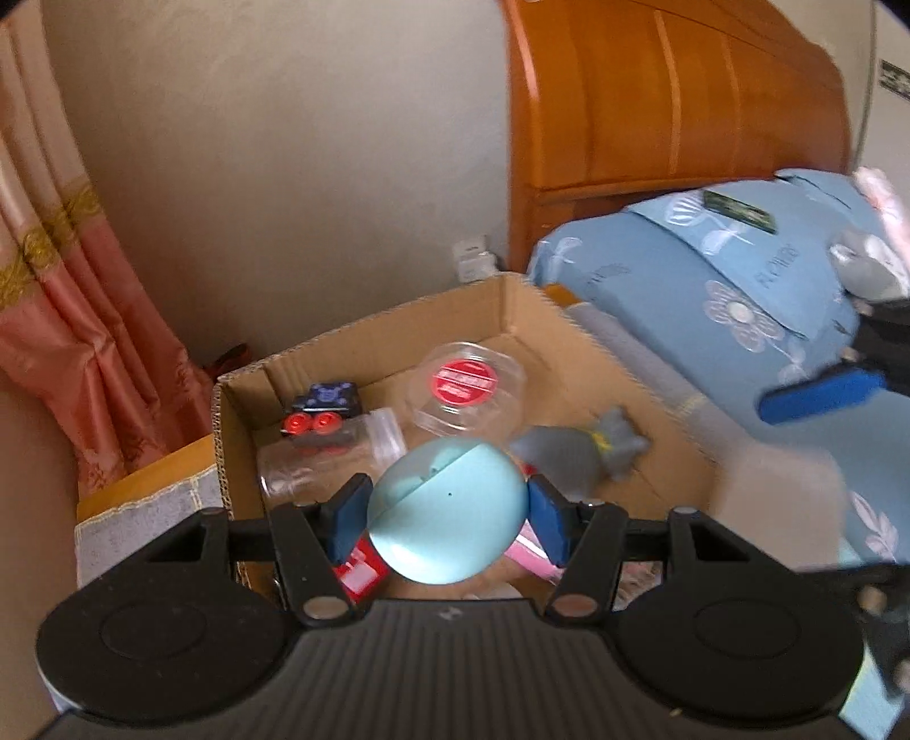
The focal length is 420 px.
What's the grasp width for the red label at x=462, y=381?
1.7 in or so.
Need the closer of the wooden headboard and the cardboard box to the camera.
The cardboard box is closer to the camera.
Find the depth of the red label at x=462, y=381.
11.2 in, roughly.
